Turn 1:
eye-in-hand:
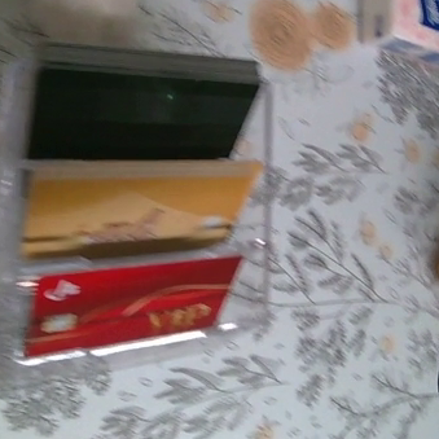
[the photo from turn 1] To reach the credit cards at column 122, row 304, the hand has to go left.
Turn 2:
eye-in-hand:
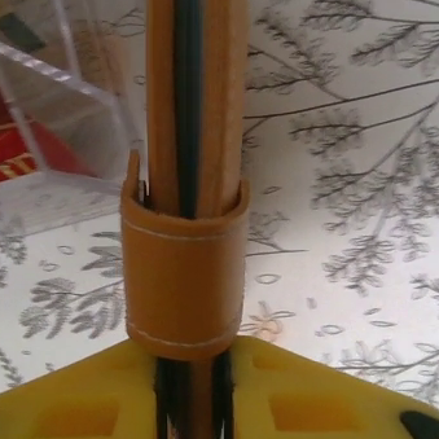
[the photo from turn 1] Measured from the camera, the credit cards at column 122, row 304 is 0.196 metres away.
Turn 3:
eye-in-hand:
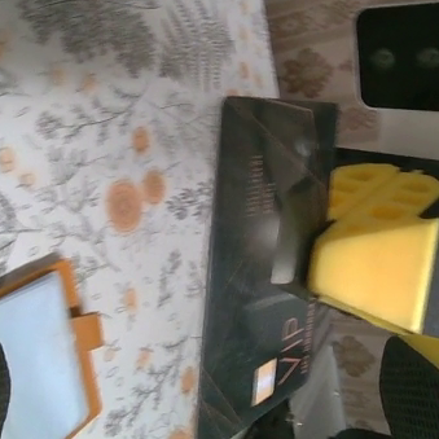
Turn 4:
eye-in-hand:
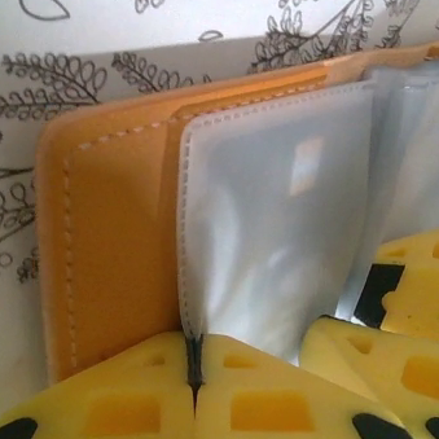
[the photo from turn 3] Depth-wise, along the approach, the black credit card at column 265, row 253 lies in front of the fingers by 0.036 metres.
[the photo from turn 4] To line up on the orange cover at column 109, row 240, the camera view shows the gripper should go up.
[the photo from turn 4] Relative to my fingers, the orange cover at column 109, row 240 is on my left.
